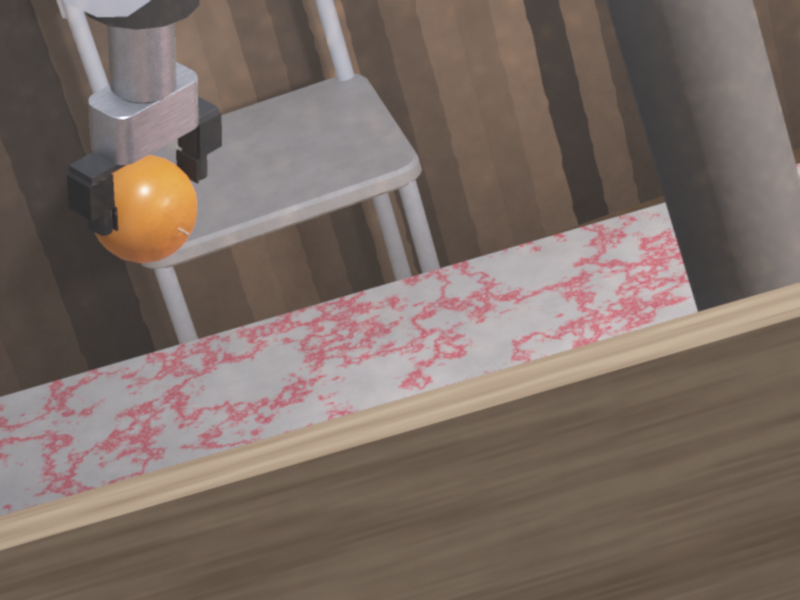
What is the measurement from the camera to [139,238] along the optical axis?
161.1cm

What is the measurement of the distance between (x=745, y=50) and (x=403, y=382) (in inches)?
24.07

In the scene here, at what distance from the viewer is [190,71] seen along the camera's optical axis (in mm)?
1594

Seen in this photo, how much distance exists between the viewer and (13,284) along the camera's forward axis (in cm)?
382.1

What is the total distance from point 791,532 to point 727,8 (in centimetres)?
61.8

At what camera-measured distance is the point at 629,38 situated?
1.333m

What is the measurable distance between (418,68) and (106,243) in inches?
88.28

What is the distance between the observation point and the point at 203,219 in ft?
11.001

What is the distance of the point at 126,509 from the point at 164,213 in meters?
0.910

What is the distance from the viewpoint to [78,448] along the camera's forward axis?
190.6cm

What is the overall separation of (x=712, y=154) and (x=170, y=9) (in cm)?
38.5

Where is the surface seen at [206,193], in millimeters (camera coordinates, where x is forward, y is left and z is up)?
(3428, 292, 161)

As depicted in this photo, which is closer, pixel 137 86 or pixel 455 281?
pixel 137 86

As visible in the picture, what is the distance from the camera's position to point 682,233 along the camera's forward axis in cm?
139.5

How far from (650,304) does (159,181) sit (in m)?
0.469

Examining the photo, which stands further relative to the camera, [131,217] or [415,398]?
[131,217]

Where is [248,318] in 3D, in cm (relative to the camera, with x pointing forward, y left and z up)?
(395.4, 26.4, -3.2)

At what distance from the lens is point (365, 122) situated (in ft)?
11.504

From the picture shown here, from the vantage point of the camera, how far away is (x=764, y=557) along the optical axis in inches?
29.62

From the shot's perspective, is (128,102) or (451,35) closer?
(128,102)

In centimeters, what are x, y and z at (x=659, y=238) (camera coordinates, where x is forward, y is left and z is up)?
(196.7, -22.5, 5.3)

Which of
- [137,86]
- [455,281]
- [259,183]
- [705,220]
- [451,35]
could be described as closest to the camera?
[705,220]

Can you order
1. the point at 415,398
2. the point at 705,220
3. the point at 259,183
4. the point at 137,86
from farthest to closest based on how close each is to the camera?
1. the point at 259,183
2. the point at 137,86
3. the point at 705,220
4. the point at 415,398
